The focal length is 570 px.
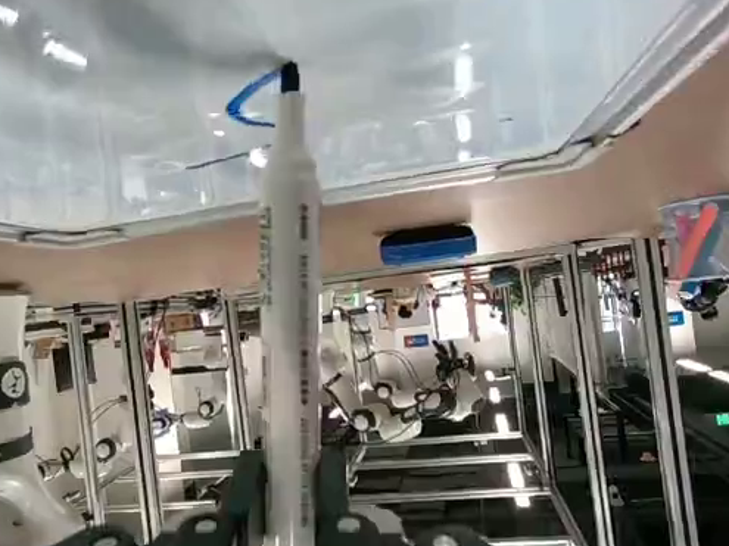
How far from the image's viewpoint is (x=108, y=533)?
100mm

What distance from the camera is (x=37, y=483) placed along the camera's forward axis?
2.322ft

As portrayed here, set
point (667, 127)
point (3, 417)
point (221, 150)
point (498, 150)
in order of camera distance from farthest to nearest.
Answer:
point (3, 417), point (667, 127), point (498, 150), point (221, 150)

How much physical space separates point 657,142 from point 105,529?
356 mm

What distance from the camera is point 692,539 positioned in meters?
1.134

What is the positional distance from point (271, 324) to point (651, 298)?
1.205 metres

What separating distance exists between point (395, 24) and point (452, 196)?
314mm

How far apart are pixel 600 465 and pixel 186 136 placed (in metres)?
1.948

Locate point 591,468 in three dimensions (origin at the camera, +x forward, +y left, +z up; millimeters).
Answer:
(1845, -721, -626)

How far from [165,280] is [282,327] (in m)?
0.843

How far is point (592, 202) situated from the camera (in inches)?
23.94

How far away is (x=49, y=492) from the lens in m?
0.730

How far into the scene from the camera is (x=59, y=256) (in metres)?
0.484

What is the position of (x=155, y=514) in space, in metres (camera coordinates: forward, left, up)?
(1.436, 0.548, -0.634)

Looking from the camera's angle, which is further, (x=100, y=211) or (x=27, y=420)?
(x=27, y=420)

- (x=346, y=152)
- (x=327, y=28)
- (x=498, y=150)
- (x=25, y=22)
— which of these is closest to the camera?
(x=25, y=22)

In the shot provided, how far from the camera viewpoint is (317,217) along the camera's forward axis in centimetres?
13.8

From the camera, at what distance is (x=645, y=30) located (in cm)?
15.3

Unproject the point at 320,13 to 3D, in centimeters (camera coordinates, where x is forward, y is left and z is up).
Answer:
(12.1, 0.9, 5.5)

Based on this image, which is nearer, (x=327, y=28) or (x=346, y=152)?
(x=327, y=28)

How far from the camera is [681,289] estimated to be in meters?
0.755

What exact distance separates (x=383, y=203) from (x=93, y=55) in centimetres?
32.2

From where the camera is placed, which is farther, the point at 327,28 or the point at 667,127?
the point at 667,127
